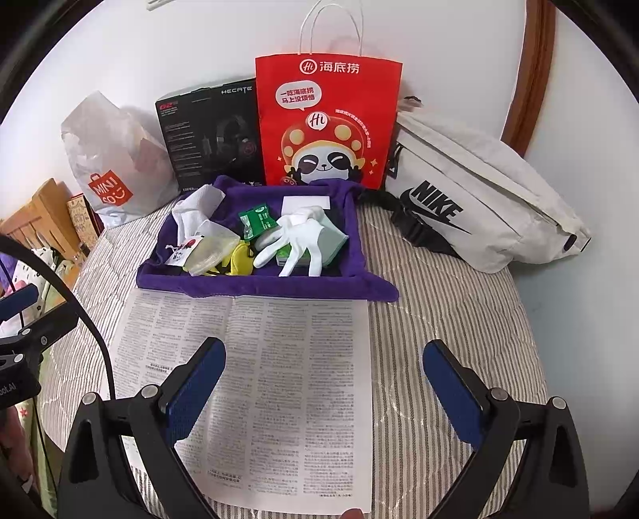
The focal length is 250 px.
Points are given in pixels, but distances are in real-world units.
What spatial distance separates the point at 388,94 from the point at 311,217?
0.240 m

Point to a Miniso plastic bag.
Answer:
[111,163]

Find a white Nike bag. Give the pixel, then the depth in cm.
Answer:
(479, 200), 30.0 cm

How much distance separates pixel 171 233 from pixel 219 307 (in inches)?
7.15

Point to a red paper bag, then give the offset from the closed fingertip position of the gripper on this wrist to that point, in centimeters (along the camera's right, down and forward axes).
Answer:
(328, 120), offset (0.5, -28.6, 22.4)

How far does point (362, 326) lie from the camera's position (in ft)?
0.990

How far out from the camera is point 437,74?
1.134 feet

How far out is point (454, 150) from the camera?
1.005 feet

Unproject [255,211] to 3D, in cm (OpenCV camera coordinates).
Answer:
(-12.3, -10.6, 42.1)

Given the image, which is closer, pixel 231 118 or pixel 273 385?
pixel 273 385

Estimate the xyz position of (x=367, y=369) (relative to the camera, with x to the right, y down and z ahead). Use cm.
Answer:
(5.1, 11.6, 26.9)

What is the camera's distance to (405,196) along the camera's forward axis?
1.337ft

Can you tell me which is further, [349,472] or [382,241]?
[382,241]

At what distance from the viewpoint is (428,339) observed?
0.964 feet

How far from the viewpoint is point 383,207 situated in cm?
45.7

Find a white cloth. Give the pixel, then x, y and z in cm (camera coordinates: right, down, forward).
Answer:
[195, 210], at (-22.1, -10.4, 37.2)

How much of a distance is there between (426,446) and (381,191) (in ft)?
1.412

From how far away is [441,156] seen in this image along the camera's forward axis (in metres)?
0.328

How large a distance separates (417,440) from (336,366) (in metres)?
0.135

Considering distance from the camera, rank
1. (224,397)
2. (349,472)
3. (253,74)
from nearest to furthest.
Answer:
(349,472), (224,397), (253,74)

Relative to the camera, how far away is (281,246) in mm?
334

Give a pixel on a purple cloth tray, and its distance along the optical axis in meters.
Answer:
(255,286), 0.309 meters

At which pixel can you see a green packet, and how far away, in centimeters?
(255, 221), 39.4 centimeters
